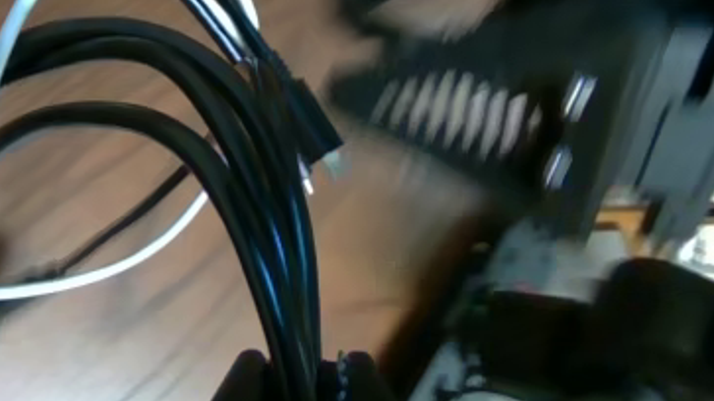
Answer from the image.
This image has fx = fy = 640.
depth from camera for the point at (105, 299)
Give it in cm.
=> 27.5
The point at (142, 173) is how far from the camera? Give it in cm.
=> 28.6
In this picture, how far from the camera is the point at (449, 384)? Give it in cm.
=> 40.5
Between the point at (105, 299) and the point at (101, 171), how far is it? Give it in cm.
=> 5.6
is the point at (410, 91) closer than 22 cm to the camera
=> yes
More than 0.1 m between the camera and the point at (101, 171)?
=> yes
